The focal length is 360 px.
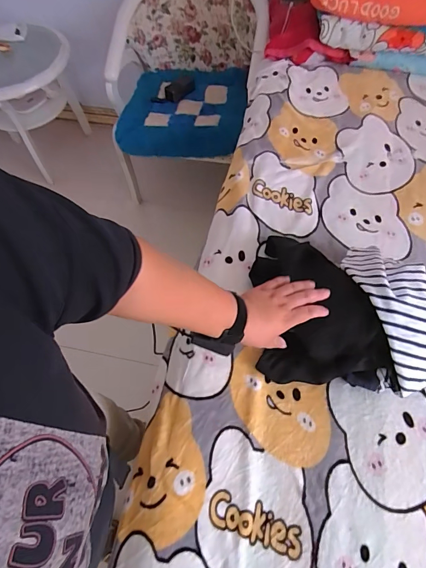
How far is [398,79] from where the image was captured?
111.3cm

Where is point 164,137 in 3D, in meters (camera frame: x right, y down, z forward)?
(-0.180, -0.546, 1.371)

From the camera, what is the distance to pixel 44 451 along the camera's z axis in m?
0.227

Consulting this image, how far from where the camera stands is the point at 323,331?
1.947 feet

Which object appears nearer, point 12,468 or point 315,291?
point 12,468

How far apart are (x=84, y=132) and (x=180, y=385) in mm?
1767

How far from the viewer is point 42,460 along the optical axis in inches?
8.83

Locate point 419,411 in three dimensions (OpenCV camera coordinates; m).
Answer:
(0.354, 0.220, 0.620)

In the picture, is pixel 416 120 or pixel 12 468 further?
pixel 416 120

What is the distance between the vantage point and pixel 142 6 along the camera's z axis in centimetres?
133.2

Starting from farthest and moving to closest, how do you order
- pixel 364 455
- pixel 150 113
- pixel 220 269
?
pixel 150 113 → pixel 220 269 → pixel 364 455

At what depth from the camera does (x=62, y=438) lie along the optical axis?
0.801ft

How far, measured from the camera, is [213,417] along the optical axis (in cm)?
62.6

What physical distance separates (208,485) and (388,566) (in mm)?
282

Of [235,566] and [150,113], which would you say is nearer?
[235,566]

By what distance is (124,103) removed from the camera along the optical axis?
1.358 metres

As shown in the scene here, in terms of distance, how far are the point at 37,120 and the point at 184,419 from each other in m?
1.668

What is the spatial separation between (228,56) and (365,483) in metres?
1.512

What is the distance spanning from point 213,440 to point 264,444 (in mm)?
89

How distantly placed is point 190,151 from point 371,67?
0.636 m

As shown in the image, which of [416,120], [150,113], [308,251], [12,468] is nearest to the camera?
[12,468]

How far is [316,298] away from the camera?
1.894 feet

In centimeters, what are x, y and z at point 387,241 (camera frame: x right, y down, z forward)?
(38.7, -9.3, 81.4)
